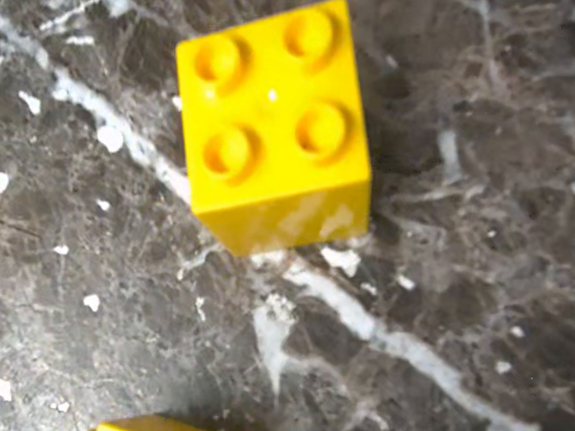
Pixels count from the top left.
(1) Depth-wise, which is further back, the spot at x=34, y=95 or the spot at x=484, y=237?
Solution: The spot at x=34, y=95 is further away.
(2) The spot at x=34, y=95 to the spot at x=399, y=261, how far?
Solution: They're about 10.7 centimetres apart.
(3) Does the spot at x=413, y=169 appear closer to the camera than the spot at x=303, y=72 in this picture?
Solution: no
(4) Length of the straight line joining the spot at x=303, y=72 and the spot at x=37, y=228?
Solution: It comes to 8.6 centimetres.
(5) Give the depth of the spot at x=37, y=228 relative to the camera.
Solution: It's about 15.1 centimetres away.
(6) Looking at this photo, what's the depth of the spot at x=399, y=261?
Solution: The camera is 13.8 centimetres from the spot at x=399, y=261.
